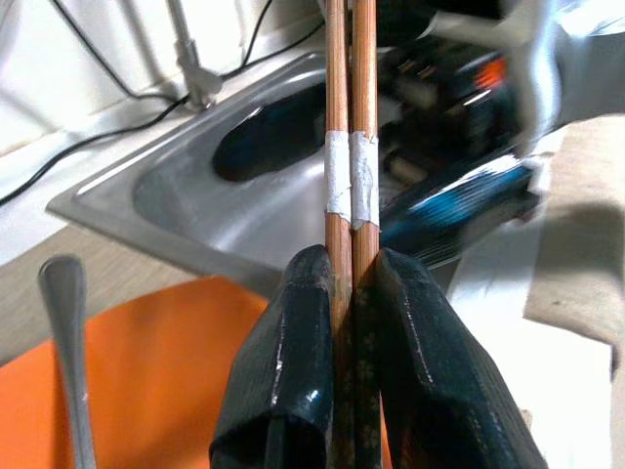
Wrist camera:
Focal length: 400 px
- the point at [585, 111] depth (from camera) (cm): 19.5
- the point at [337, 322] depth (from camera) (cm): 8.9
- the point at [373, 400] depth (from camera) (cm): 8.3
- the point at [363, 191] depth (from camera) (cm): 10.3
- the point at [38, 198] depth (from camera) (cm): 41.8
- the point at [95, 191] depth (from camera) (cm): 41.5
